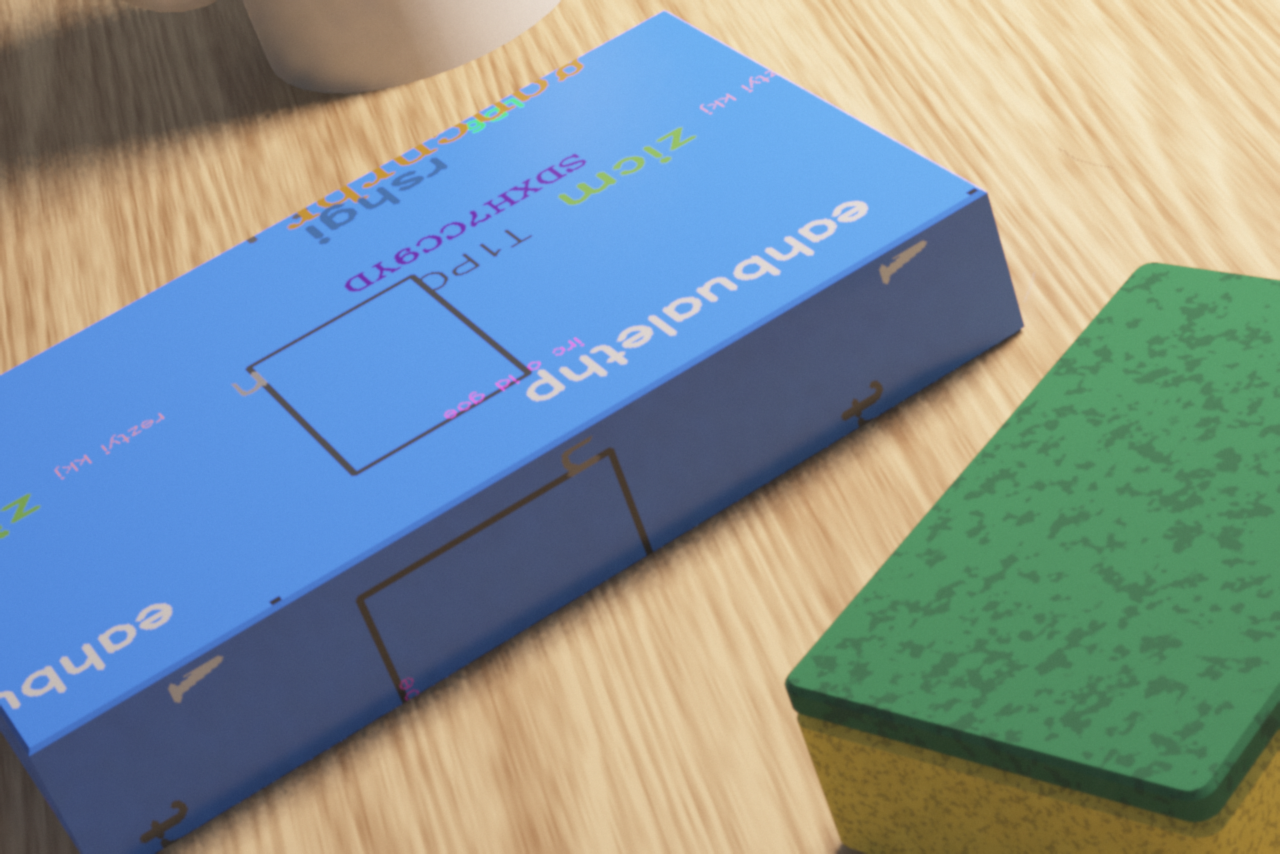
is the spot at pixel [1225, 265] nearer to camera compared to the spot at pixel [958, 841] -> No.
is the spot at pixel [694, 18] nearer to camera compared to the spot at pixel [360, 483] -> No.
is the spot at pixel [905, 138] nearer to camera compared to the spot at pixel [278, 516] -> No.
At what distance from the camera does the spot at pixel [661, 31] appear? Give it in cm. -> 63.3 cm.
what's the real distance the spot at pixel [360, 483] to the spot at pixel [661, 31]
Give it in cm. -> 15.1 cm.
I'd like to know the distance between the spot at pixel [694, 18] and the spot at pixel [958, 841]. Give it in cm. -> 31.0 cm.
